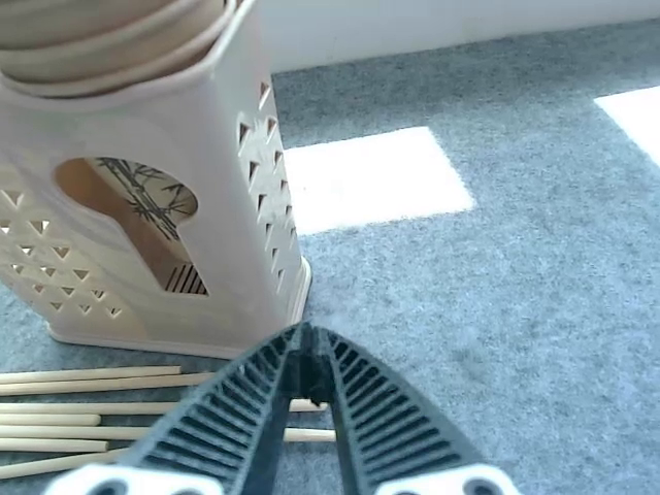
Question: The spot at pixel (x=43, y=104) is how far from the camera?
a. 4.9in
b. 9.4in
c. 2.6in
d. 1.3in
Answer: a. 4.9in

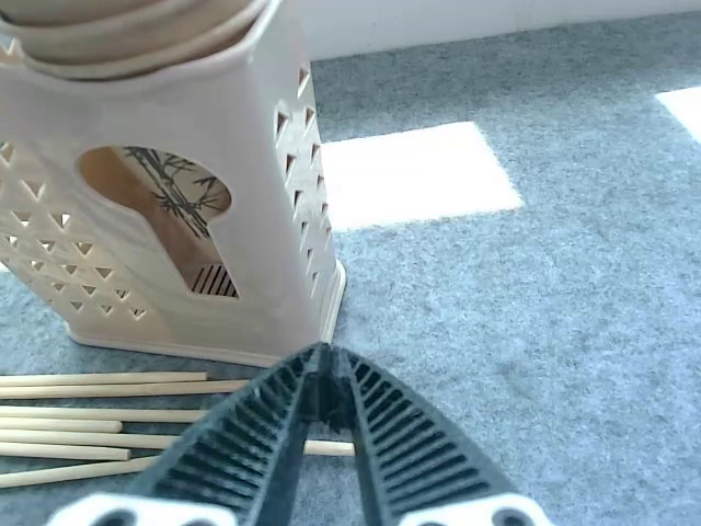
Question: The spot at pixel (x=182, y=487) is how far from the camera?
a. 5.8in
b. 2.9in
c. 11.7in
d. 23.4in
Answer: b. 2.9in

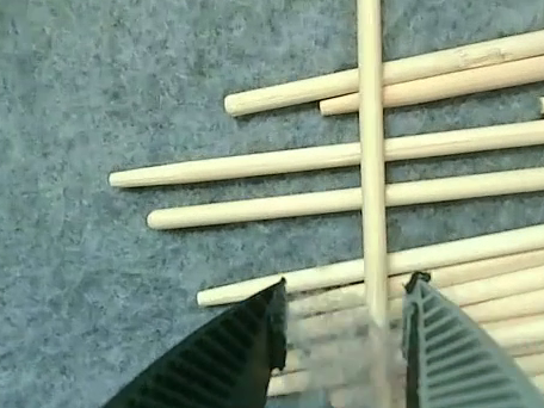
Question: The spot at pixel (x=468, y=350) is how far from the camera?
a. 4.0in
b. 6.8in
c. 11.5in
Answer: a. 4.0in

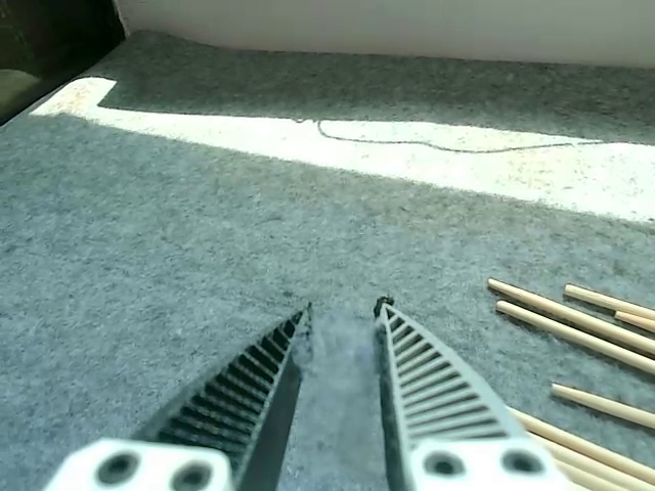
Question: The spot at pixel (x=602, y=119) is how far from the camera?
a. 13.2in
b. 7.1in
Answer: a. 13.2in

